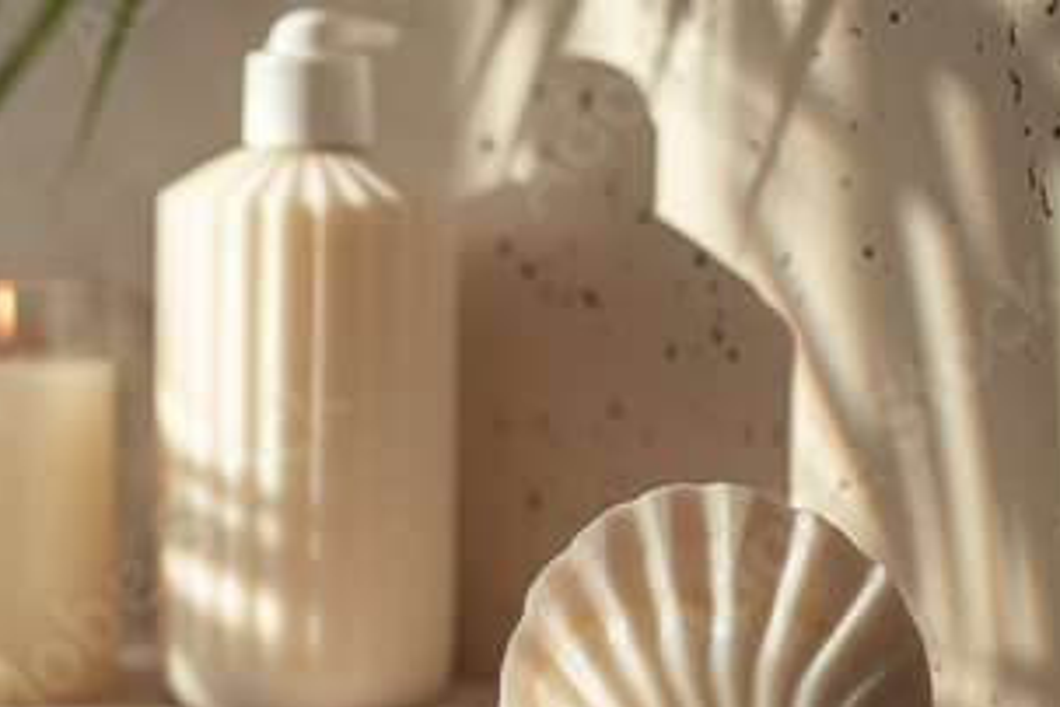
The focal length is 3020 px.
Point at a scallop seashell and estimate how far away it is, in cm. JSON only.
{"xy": [715, 670], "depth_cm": 61.3}
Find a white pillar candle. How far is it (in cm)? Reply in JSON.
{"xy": [1, 502], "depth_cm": 74.0}
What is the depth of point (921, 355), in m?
0.669
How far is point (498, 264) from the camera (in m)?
0.756
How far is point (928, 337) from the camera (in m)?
0.668
